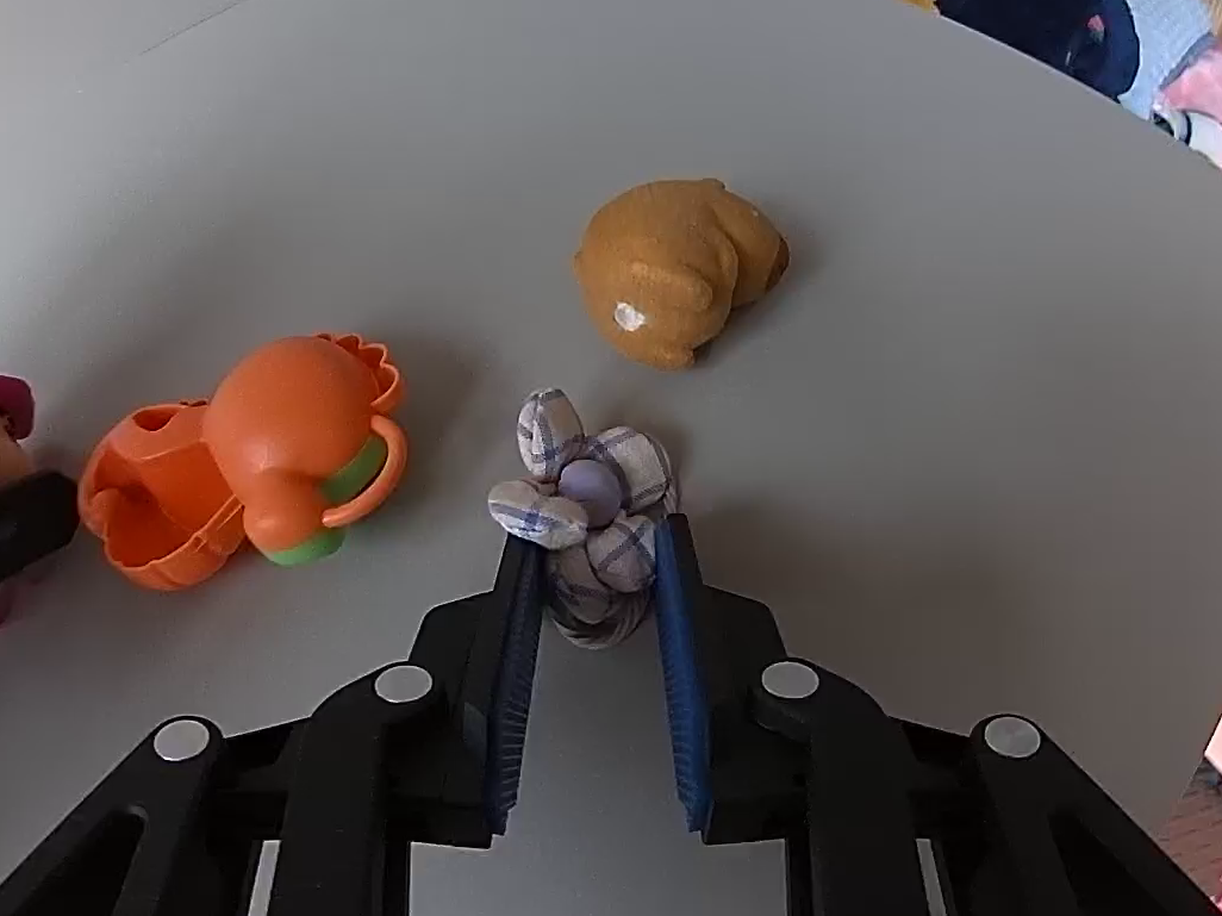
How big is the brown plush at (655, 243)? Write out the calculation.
Actual size ≈ 3.5 cm
Edges: (613, 197), (728, 323)
Size in the image = sqrt((728 - 613)^2 + (323 - 197)^2) = 171 px
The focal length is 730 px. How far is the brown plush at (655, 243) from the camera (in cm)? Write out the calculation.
Distance = focal length * actual size / size in the image = 730 * 3.5 / 171 = 14.9 cm
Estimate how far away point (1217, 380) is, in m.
0.140
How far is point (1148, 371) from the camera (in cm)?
14.4
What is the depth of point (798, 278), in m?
0.170
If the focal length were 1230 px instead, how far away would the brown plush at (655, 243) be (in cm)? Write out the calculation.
Distance = focal length * actual size / size in the image = 1230 * 3.5 / 171 = 25.2 cm
